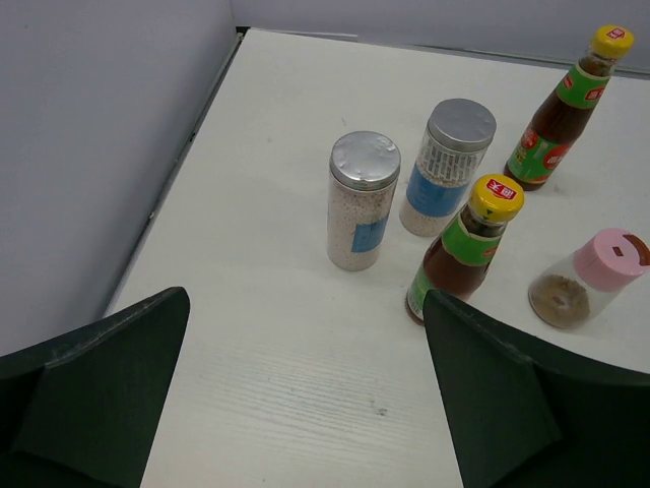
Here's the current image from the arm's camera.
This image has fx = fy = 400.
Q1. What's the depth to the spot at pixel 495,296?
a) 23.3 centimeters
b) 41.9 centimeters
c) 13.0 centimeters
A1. b

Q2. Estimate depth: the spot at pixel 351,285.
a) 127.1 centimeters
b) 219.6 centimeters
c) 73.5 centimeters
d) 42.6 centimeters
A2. d

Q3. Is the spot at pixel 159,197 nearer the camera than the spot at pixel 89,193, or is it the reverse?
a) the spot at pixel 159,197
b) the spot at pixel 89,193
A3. b

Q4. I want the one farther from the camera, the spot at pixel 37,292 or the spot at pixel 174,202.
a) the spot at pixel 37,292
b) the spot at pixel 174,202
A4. b

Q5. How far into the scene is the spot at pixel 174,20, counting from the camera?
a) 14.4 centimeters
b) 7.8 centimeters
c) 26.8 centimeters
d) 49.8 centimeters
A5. d

